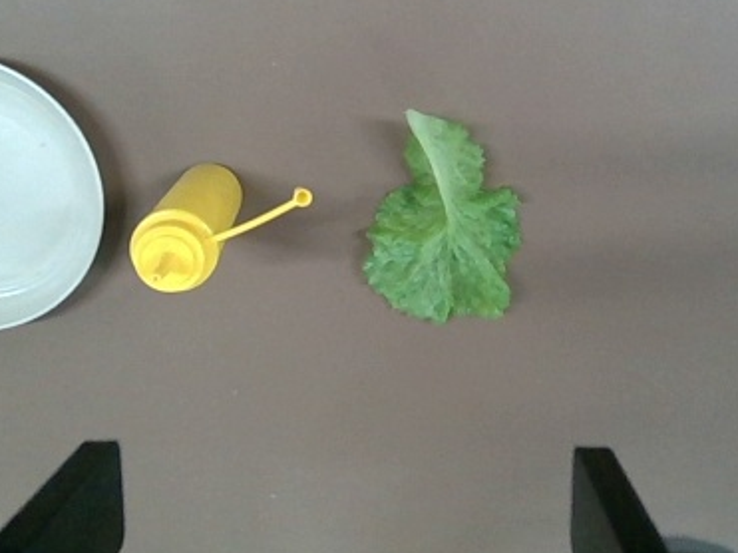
Prompt: If the gripper swept sideways toward the lettuce leaf at pixel x=446, y=231, which of its sides, left or right, would the gripper reach last, as seen from the camera?
Response: right

Prompt: If the image's left-right axis were reversed, which side of the yellow squeeze bottle at pixel x=176, y=241 would the lettuce leaf at pixel x=446, y=231 be on: left or right?
Response: left

